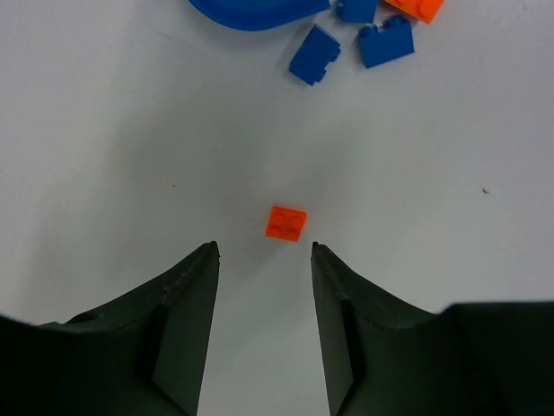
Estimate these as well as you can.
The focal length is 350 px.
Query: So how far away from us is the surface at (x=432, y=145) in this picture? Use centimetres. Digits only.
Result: 13.5
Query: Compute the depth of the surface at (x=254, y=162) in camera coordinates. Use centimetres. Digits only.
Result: 14.3
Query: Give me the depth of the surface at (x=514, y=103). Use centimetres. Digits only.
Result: 12.4
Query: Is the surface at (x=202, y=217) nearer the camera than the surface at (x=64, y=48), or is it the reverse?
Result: surface at (x=64, y=48)
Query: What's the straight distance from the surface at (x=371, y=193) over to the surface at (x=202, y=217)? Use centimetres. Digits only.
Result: 7.6
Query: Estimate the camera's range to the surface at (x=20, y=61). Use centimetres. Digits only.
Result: 12.2
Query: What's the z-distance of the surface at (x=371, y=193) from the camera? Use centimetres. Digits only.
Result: 15.0
